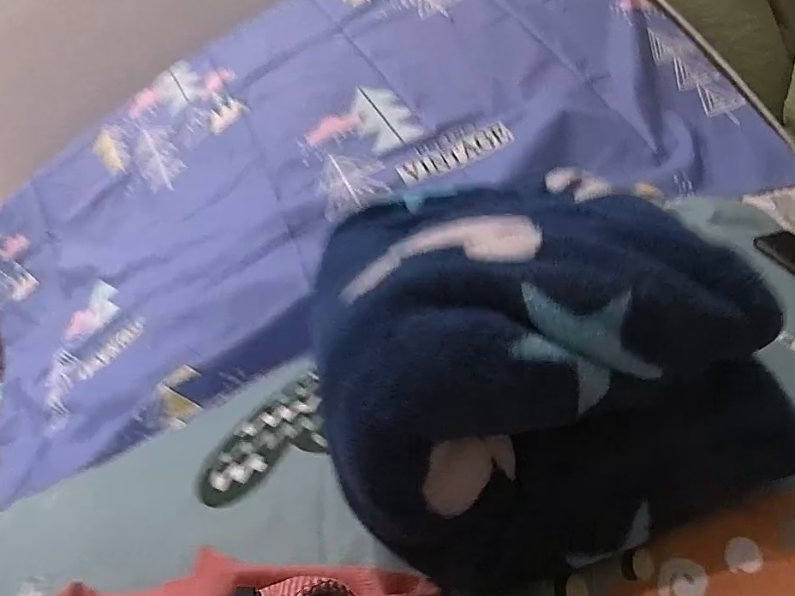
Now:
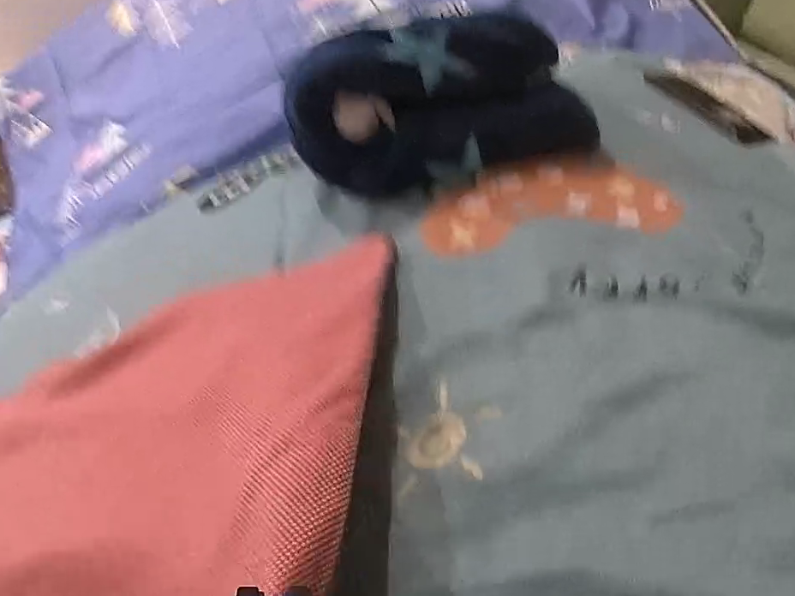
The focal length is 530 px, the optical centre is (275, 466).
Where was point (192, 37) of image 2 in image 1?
[186, 177]
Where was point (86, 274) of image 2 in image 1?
[62, 552]
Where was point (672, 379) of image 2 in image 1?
out of view
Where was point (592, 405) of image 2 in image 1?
out of view
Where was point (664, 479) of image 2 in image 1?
out of view
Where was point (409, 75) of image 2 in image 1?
[558, 397]
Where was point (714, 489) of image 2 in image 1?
out of view
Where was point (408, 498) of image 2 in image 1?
out of view
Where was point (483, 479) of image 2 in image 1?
out of view
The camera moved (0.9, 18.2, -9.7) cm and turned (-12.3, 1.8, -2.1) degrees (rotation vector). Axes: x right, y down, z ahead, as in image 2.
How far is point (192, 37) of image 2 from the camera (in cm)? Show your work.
Same point in image 1: (186, 177)
Lens distortion: too large to triangulate
Depth ≈ 79.3 cm
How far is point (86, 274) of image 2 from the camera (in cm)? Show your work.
Same point in image 1: (62, 552)
Lens distortion: too large to triangulate
Depth ≈ 51.7 cm
